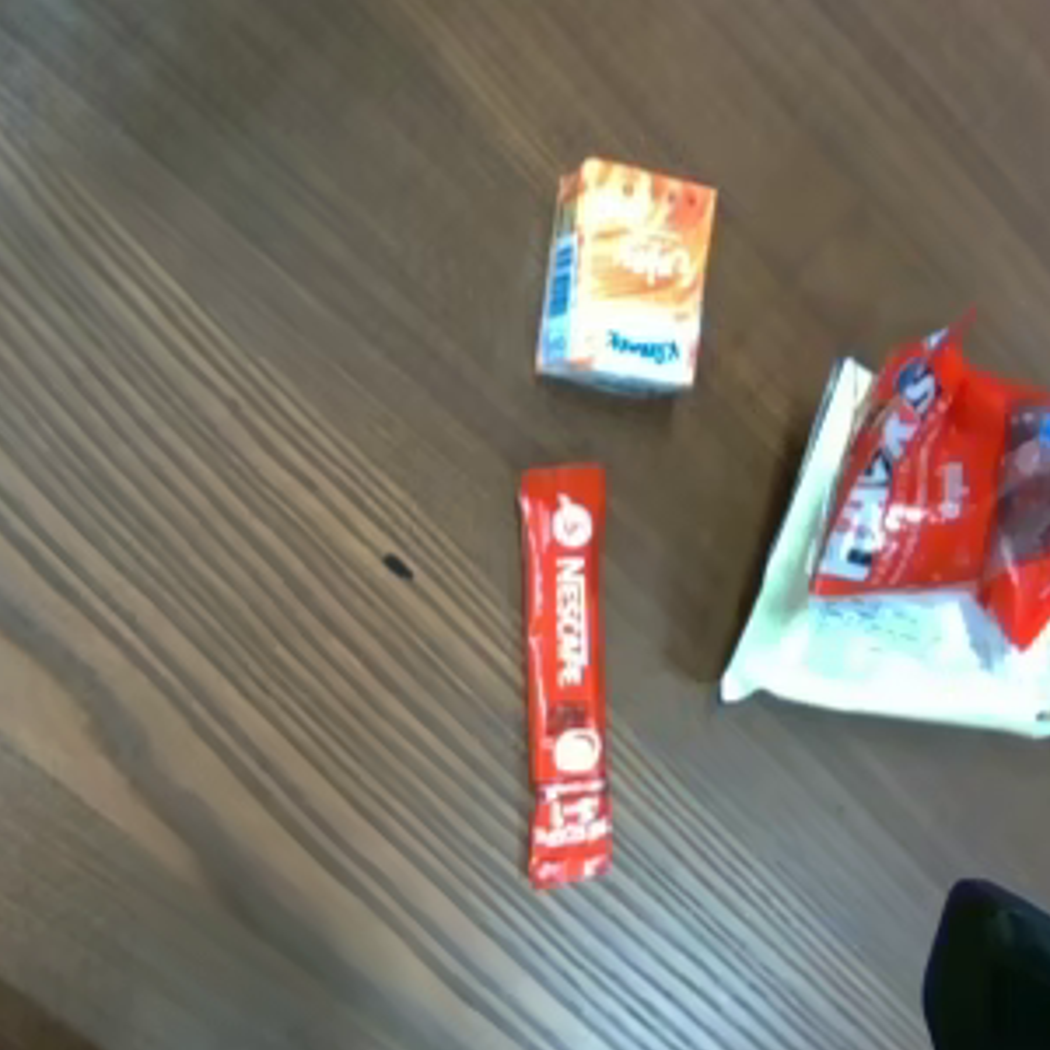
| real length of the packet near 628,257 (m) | 0.076 |
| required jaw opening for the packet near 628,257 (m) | 0.054 |
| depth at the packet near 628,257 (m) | 0.396 |
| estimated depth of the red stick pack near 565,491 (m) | 0.413 |
